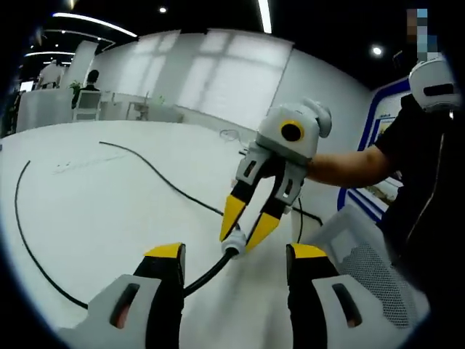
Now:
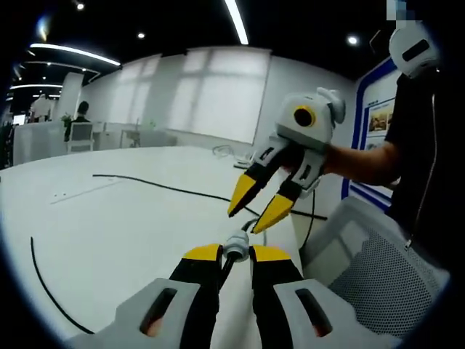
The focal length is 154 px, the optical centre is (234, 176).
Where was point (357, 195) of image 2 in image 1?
[353, 203]
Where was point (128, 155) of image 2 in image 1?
[134, 129]
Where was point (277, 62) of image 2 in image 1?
[297, 55]
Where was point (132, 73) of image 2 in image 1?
[148, 46]
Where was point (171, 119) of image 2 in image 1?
[182, 96]
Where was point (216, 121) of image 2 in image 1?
[227, 104]
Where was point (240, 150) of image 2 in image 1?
[246, 137]
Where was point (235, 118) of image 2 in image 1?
[246, 104]
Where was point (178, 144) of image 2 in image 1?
[185, 122]
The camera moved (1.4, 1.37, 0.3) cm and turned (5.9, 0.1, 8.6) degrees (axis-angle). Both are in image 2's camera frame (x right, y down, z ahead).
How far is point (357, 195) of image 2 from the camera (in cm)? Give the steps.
Match in image 1: (353, 203)
Lens distortion: too large to triangulate
Depth by eye ≈ 171.1 cm
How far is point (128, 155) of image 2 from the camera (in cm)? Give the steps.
Match in image 1: (134, 129)
Lens distortion: too large to triangulate
Depth by eye ≈ 82.8 cm
